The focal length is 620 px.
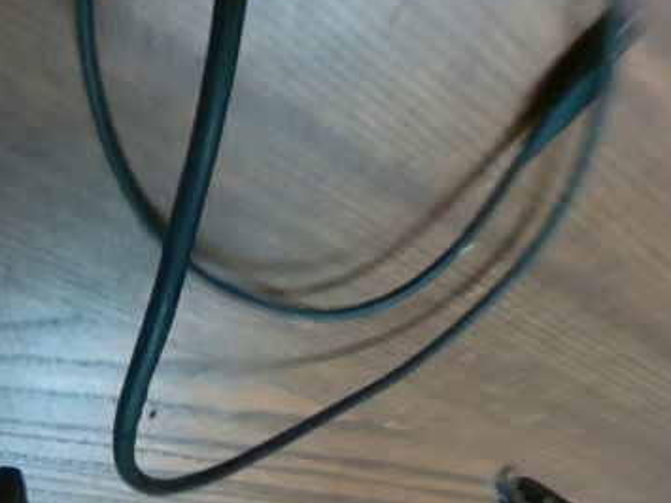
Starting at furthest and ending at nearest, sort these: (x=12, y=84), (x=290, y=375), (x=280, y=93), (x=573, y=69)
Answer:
(x=290, y=375) > (x=573, y=69) > (x=280, y=93) > (x=12, y=84)

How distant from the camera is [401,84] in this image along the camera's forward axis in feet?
0.62

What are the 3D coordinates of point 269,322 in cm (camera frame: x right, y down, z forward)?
(-2.4, 2.5, 21.4)

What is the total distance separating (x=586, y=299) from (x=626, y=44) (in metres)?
0.10

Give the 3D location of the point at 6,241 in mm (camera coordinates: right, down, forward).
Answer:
(-99, -3, 176)

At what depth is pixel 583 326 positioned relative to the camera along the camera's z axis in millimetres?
256

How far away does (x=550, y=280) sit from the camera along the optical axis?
0.790 feet

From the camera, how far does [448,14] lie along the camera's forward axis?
185mm

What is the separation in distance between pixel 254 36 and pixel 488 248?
0.11 metres

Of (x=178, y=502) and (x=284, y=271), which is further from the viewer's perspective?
(x=178, y=502)

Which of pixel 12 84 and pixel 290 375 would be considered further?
pixel 290 375

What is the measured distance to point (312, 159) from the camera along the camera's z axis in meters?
0.19

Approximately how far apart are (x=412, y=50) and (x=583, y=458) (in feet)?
0.69

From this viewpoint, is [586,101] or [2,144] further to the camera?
[586,101]

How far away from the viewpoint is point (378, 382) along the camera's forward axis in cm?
24.0

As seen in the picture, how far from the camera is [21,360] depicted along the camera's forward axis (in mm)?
193

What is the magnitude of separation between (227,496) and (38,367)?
9.7cm

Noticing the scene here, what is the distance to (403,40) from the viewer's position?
185 millimetres

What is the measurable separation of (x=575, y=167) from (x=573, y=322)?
6.7cm

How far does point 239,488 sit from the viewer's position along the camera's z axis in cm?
24.5

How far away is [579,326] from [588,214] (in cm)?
5.0

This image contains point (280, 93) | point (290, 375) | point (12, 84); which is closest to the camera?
point (12, 84)

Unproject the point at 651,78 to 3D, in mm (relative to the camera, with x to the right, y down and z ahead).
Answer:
(102, -56, 214)
